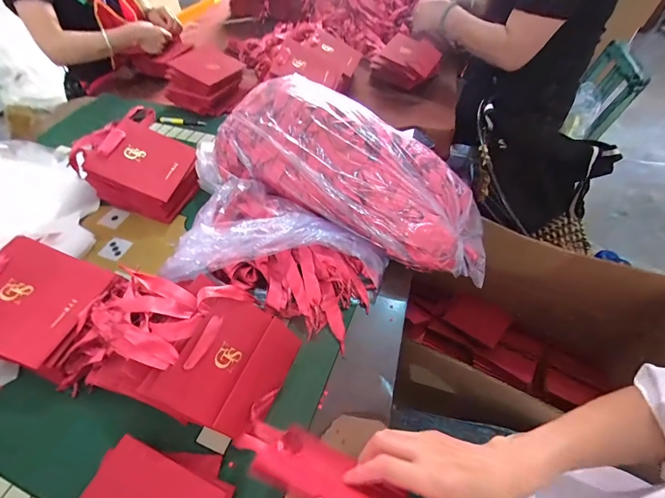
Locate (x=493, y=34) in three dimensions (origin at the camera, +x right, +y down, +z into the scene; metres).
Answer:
(0.384, -0.512, 0.786)

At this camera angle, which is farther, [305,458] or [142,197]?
[142,197]

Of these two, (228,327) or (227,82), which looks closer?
(228,327)

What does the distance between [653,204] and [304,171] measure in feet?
4.64

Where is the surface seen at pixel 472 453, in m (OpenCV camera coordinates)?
(0.134, 0.195, 0.314)

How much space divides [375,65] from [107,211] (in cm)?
72.2

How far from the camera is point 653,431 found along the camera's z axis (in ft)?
1.04

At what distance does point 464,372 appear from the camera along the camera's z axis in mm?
533

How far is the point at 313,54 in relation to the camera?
2.691 ft

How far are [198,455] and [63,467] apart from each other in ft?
0.54

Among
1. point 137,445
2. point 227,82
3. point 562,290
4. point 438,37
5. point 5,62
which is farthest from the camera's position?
point 5,62

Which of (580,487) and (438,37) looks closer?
(580,487)

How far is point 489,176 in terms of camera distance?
0.69 meters

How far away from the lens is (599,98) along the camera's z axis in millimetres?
979

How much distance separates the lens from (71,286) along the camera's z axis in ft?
1.48

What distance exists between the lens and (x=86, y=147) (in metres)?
0.57

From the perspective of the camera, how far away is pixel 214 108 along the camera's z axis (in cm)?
82.0

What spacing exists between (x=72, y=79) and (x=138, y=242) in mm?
861

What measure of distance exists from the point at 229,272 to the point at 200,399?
0.540 ft

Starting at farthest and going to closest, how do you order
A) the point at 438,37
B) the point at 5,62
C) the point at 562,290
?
the point at 5,62
the point at 438,37
the point at 562,290

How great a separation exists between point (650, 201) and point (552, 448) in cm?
139.2

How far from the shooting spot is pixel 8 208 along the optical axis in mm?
561

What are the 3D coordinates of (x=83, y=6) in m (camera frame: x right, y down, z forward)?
(-0.669, -0.651, 0.884)
